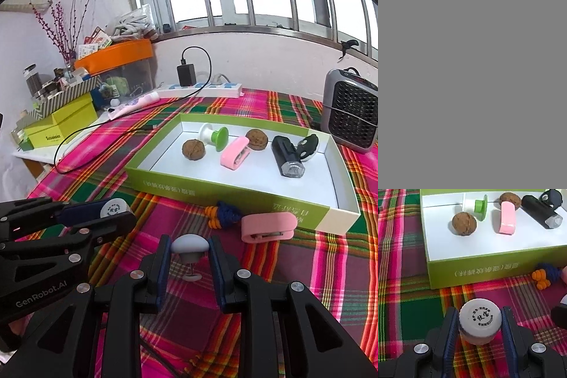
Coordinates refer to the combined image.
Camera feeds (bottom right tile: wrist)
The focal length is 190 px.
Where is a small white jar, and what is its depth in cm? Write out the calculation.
Location: (480, 321)
Edge pixels: (480, 298), (480, 345)
Size in the image = 345 − 298 = 47 px
Actual size ≈ 2.9 cm
Distance from the camera = focal length × actual size / size in the image = 190 × 2.9 / 47 = 11.7 cm
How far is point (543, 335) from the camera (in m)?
0.14
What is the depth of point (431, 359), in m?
0.07
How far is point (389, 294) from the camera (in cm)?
15.7
